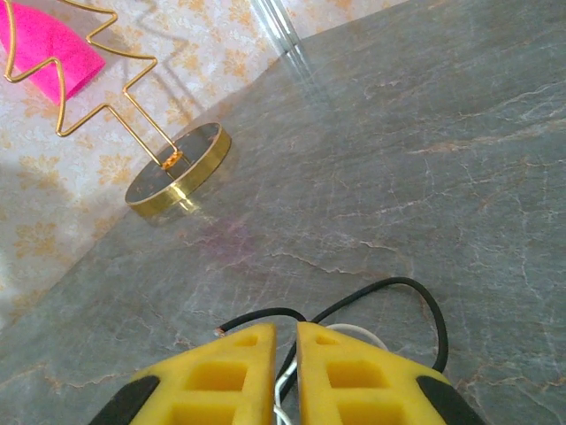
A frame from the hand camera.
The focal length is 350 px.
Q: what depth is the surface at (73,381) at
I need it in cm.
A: 25.5
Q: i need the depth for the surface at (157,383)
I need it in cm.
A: 6.3
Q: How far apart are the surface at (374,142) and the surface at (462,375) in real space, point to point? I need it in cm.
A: 17.9
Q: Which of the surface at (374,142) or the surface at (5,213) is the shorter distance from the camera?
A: surface at (374,142)
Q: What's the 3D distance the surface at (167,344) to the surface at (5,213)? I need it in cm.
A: 37.2
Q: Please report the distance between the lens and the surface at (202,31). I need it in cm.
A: 58.1
